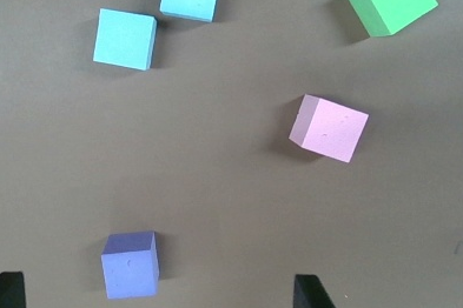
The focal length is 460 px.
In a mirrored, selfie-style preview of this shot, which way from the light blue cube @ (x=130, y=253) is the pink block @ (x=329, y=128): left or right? Left.
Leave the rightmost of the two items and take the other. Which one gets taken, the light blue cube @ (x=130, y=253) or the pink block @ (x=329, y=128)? The light blue cube.
